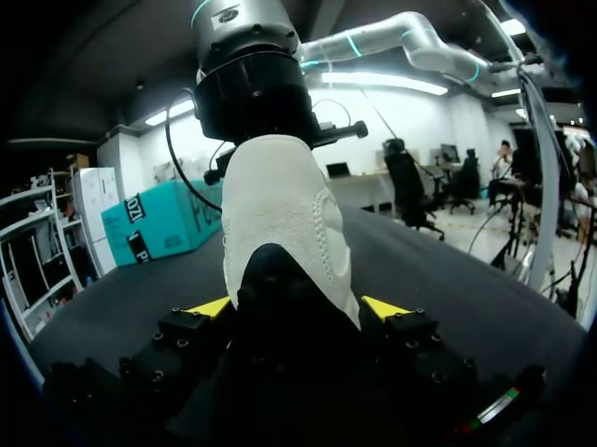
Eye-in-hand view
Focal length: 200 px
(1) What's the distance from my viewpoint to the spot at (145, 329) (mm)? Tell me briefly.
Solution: Approximately 132 mm.
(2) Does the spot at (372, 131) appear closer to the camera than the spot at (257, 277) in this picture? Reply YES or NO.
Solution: NO
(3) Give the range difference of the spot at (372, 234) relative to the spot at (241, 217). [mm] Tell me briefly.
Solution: Just about 199 mm.
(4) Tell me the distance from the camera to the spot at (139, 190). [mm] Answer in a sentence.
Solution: Its depth is about 2826 mm.
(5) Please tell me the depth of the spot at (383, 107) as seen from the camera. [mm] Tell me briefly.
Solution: 2976 mm from the camera.
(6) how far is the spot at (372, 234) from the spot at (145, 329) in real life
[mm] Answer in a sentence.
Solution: The distance is about 320 mm.
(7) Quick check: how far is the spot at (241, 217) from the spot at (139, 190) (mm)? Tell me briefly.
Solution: Straight line: 4158 mm.
